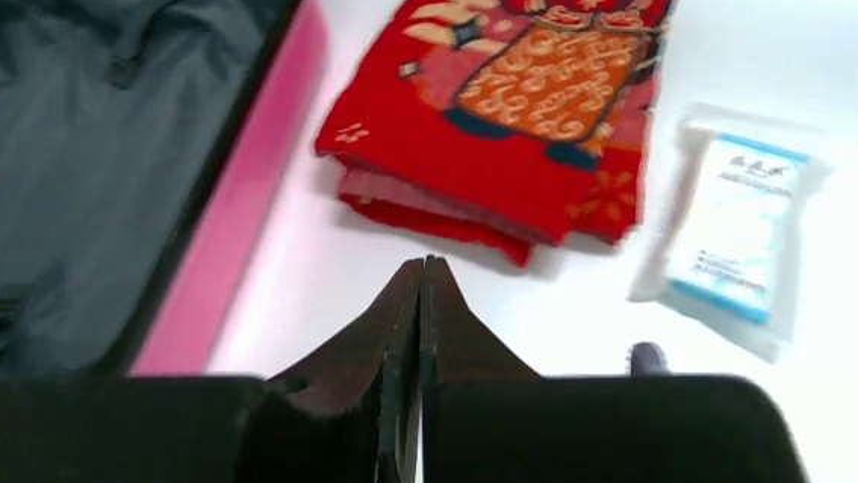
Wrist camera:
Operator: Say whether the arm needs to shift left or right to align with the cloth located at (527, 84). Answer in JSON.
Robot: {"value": "right"}
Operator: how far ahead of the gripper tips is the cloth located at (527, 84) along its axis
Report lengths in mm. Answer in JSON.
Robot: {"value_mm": 278}
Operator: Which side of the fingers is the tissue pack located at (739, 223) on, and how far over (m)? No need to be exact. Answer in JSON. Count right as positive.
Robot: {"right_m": 0.20}
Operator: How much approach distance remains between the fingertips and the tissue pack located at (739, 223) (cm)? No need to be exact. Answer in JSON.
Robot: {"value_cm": 16}
